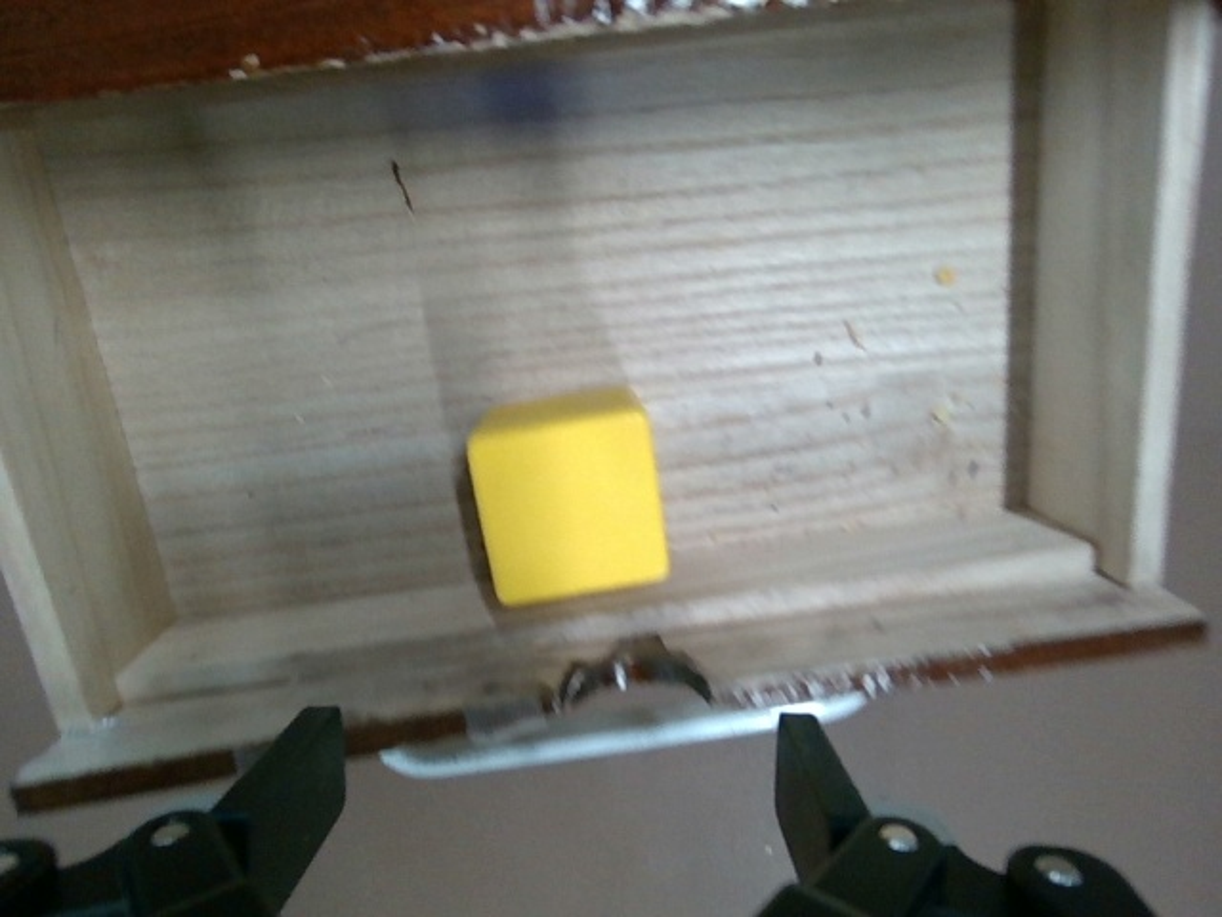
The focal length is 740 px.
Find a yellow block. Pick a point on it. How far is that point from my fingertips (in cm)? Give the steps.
Where the fingertips would meet: at (567, 730), depth ≈ 16.4 cm
Yellow block: at (562, 467), depth ≈ 21.7 cm
Forward = object depth − fingertip depth = 21.7 − 16.4 = 5.3 cm
Right of the fingertips ≈ -0.5 cm
Down from the fingertips ≈ -5.8 cm
Distance = √(forward² + right² + down²) = √(5.3² + (-0.5)² + (-5.8)²) = 7.9 cm
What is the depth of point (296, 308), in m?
0.229
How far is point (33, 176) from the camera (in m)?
0.209
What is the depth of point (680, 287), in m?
0.236
